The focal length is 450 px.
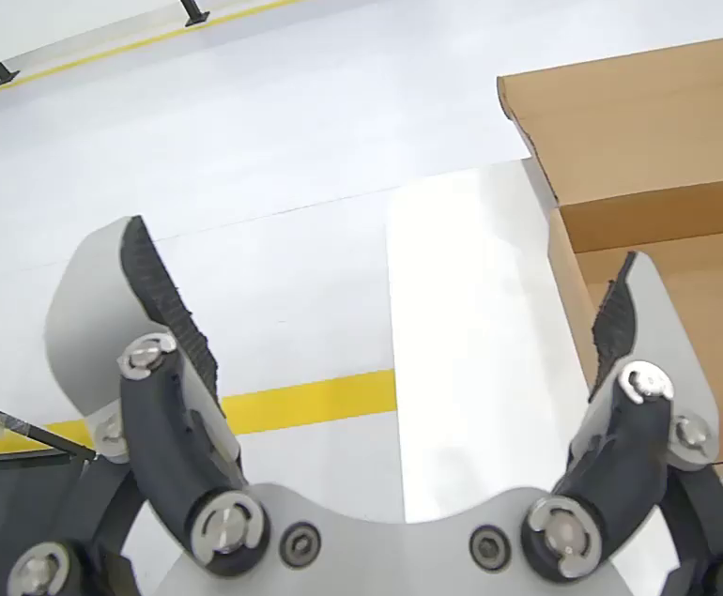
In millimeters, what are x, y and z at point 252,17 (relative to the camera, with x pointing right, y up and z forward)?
(-643, 1612, 2413)

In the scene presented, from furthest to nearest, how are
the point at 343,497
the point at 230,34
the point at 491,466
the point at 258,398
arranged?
the point at 230,34
the point at 258,398
the point at 343,497
the point at 491,466

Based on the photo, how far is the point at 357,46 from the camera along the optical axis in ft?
6.434

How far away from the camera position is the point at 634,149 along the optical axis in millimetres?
400

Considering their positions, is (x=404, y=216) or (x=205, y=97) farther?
(x=205, y=97)

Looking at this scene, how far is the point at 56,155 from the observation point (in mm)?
2002

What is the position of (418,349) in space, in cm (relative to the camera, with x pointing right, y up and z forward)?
(5.0, -4.5, 40.4)

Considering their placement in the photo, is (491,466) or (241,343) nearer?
(491,466)

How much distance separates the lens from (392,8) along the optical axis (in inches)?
82.44

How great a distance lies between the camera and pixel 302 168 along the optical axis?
1.563 meters

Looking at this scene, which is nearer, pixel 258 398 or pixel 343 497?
pixel 343 497

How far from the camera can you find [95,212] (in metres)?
1.687

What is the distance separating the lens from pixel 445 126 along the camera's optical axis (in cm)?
150.8

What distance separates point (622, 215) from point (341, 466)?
840mm

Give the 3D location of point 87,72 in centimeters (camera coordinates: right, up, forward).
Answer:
(-158.4, 128.3, 246.5)

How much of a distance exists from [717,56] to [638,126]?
16.5 cm

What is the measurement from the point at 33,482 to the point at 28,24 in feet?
9.632

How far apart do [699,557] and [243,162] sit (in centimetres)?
175.0

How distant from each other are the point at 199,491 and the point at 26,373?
5.111ft

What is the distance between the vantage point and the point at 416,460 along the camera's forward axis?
356mm

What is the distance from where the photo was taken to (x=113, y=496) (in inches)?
3.42

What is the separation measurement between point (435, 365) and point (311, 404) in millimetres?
781

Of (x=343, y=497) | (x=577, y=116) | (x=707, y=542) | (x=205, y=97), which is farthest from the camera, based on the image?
(x=205, y=97)
